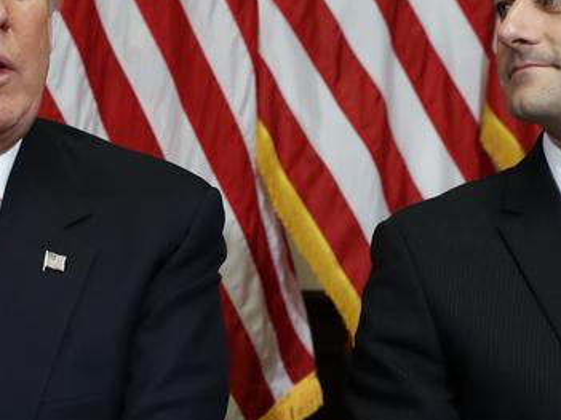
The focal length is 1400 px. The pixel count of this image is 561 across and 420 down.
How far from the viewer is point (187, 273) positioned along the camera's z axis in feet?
7.40

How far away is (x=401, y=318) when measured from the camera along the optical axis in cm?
237

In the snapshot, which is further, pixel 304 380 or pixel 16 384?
pixel 304 380

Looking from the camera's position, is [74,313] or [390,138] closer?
[74,313]

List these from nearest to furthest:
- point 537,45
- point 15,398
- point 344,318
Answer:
point 15,398, point 537,45, point 344,318

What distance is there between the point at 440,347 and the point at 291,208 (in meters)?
1.01

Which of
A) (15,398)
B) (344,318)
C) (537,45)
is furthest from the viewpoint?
(344,318)

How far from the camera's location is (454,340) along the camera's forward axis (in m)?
2.34

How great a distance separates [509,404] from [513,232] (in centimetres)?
30

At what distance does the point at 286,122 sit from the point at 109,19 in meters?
0.49

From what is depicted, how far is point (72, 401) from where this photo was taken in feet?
6.98

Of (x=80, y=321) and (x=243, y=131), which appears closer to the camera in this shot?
(x=80, y=321)

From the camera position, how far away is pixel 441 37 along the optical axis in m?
3.35

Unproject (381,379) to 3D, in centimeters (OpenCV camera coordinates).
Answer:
(17, 29, 236)

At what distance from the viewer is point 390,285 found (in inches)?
94.8

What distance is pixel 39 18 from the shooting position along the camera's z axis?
2219mm

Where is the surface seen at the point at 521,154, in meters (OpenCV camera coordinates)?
(0.56, -0.13, 3.27)

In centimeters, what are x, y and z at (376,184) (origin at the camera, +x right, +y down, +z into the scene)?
(23, -6, 334)

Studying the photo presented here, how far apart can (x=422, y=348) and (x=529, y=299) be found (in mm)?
196

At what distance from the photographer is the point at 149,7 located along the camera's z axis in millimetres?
3342

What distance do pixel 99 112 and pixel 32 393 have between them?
52.9 inches

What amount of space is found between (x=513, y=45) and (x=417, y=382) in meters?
0.62

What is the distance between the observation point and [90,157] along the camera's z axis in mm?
2395
